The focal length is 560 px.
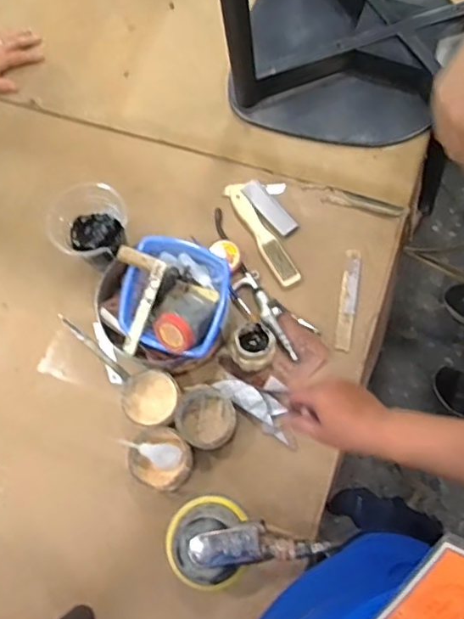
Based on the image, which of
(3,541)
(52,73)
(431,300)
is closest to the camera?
(3,541)

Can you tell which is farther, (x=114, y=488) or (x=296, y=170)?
(x=296, y=170)

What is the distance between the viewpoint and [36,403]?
0.862 m

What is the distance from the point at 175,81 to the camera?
40.20 inches

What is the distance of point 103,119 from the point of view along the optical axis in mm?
1004

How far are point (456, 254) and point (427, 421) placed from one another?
111.0 centimetres

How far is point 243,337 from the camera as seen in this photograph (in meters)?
0.832

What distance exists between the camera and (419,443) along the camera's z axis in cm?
54.5

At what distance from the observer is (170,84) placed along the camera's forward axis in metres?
1.018

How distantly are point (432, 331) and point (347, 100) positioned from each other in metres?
0.749

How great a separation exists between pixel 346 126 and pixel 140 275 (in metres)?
0.459

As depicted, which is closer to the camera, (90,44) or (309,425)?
(309,425)

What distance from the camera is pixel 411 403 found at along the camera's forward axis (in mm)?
1405

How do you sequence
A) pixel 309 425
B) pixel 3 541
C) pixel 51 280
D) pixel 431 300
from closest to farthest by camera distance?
pixel 309 425 → pixel 3 541 → pixel 51 280 → pixel 431 300

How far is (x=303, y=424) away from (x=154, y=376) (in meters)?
0.282

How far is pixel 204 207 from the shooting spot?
0.936 metres

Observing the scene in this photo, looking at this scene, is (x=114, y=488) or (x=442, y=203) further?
(x=442, y=203)

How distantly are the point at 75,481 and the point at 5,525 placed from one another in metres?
0.111

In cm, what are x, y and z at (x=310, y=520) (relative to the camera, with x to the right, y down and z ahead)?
(11.1, 29.4, 78.8)

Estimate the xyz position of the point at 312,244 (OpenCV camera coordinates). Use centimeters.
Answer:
(13.2, -10.7, 90.6)

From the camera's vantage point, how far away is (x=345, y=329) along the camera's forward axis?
854mm

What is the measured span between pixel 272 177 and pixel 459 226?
82.6 centimetres

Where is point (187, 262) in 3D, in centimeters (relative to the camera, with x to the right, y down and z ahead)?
(-6.3, -6.7, 79.5)
